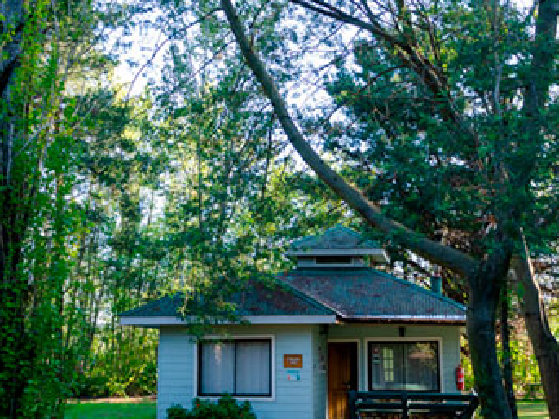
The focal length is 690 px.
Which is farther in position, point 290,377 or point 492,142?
point 290,377

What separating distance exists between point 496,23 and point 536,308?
5470 millimetres

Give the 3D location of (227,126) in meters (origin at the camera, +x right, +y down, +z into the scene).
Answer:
(-0.83, -1.33, 11.05)

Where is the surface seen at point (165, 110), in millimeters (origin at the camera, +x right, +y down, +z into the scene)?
(-1882, -1642, 11434)

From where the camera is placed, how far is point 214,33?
1191 cm

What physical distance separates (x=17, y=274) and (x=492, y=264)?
6.36 meters

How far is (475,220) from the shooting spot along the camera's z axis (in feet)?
32.5

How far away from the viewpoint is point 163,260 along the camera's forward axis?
464 inches

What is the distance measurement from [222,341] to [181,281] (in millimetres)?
3730

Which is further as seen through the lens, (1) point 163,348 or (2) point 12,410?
(1) point 163,348

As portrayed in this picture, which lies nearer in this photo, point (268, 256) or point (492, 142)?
point (492, 142)

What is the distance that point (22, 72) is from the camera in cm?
696

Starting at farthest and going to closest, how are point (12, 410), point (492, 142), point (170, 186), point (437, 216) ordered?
point (170, 186) → point (437, 216) → point (492, 142) → point (12, 410)

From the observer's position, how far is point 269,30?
11.4 metres

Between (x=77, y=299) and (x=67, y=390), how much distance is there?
886 millimetres

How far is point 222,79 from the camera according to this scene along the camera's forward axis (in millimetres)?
11325

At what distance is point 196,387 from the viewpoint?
1545cm

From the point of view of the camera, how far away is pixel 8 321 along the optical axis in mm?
6509

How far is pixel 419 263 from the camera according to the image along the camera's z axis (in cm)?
2289

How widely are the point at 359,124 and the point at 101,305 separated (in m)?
21.8

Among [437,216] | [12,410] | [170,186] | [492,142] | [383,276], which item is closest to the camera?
[12,410]

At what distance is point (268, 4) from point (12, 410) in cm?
771

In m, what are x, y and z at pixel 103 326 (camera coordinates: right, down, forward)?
(-7.92, 5.29, 31.03)
